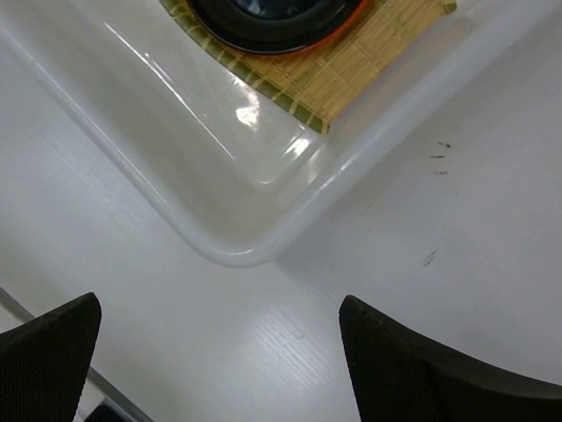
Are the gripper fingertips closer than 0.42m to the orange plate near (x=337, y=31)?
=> yes
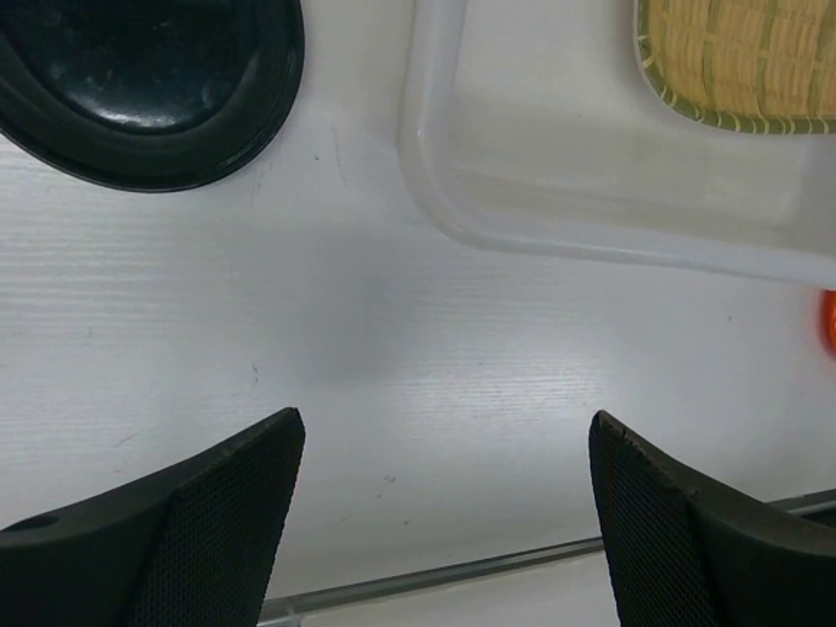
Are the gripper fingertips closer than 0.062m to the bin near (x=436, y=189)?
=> no
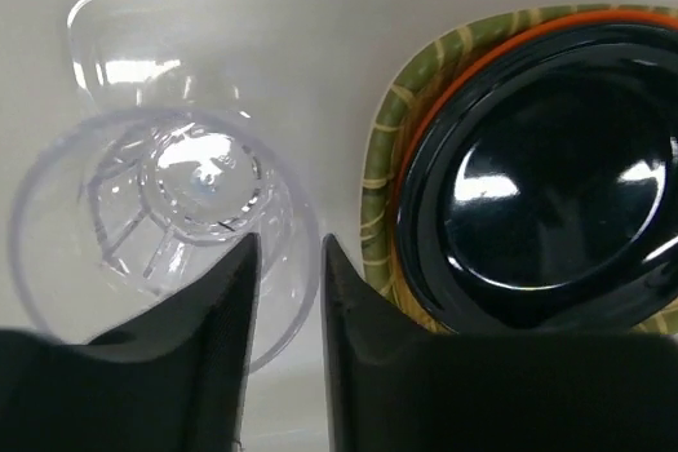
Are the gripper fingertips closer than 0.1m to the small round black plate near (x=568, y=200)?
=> no
